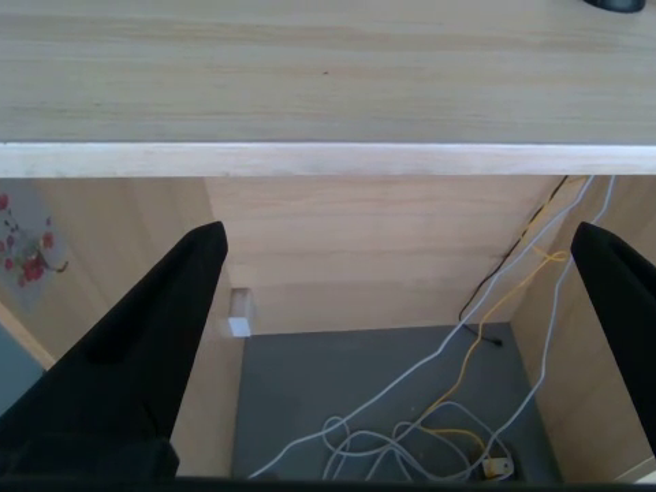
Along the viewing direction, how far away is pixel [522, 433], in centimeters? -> 100.7 centimeters or so.
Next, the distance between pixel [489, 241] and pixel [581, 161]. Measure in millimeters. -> Around 771 millimeters.
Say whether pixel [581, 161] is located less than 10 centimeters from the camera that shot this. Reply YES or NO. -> NO
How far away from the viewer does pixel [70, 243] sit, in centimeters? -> The depth is 38.3 centimeters.
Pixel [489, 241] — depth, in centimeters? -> Depth: 95.2 centimeters.
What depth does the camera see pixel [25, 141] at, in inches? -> 8.2 inches from the camera.
